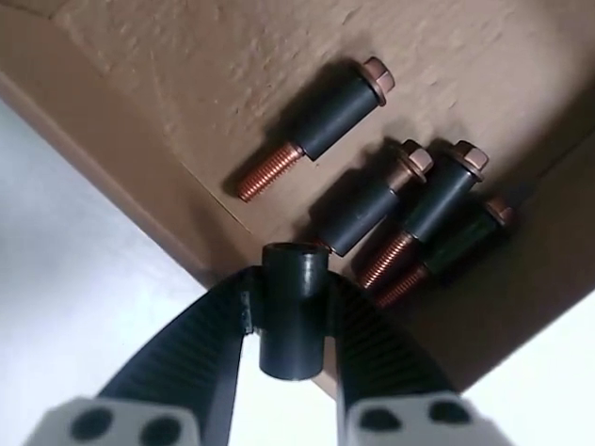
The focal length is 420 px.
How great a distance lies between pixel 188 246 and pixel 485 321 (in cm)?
10.7

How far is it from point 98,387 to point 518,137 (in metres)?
0.215

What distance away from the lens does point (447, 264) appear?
0.172 meters

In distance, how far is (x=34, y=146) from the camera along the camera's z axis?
165mm

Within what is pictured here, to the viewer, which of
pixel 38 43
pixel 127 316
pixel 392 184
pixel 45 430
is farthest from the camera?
pixel 127 316

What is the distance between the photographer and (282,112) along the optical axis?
0.166 metres

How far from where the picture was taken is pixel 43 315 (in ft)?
0.602

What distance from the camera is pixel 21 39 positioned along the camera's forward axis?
0.421 feet

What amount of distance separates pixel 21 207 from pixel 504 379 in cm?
23.7

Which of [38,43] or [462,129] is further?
[462,129]

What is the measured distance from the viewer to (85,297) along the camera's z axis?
0.600 feet

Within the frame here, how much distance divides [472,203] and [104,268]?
0.156m

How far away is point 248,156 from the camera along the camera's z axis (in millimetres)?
169

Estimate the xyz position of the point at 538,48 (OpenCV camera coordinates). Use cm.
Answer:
(9.7, -7.0, 16.9)

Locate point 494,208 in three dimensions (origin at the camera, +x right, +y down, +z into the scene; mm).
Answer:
(78, -6, 167)

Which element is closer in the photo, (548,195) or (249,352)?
(548,195)

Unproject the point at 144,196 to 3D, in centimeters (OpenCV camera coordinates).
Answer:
(-4.7, -0.8, 13.2)

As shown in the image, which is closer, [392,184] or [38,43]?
[38,43]

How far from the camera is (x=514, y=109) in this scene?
0.175 meters

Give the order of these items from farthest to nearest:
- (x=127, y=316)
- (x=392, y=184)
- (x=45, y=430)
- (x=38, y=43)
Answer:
1. (x=127, y=316)
2. (x=392, y=184)
3. (x=38, y=43)
4. (x=45, y=430)

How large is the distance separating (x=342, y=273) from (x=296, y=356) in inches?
2.54

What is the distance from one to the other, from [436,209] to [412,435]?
0.109m

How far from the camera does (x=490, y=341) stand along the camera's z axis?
14.5 cm
